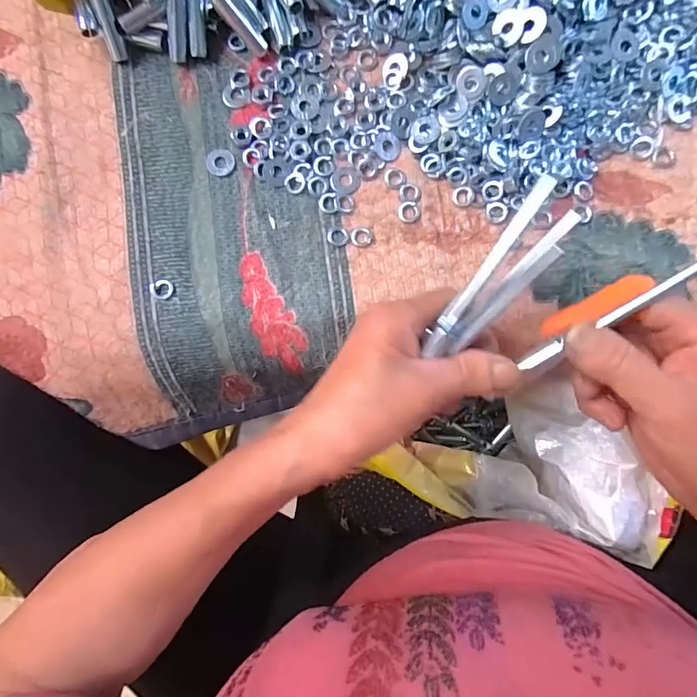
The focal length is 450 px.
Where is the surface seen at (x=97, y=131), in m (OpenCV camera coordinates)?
(-0.166, -0.144, 0.280)

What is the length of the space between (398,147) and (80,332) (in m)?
0.24

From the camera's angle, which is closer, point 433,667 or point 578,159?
point 433,667

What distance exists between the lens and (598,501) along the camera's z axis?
37.0cm

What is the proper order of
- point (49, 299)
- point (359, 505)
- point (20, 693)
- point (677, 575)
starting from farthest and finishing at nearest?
point (359, 505) → point (677, 575) → point (49, 299) → point (20, 693)

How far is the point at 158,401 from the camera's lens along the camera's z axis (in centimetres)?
31.5

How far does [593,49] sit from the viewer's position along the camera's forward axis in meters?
0.29

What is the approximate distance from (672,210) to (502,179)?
109 millimetres

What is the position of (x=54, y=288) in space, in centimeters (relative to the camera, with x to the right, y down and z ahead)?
(-18.9, -3.9, 27.5)

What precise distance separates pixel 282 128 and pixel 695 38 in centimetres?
26.4

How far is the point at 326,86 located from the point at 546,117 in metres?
0.14

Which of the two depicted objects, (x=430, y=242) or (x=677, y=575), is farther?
(x=677, y=575)

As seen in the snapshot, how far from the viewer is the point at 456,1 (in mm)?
283

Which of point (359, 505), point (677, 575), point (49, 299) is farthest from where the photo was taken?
point (359, 505)

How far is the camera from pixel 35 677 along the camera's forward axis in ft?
0.70

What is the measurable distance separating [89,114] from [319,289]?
192 mm

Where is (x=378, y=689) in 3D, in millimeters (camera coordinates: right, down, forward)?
(13, 152, 211)

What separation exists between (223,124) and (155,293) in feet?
0.40

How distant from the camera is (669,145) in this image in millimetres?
302

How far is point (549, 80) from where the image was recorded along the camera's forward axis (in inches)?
11.32

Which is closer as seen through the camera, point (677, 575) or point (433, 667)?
point (433, 667)

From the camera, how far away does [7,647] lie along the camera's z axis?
227 mm

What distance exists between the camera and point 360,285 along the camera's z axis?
289mm
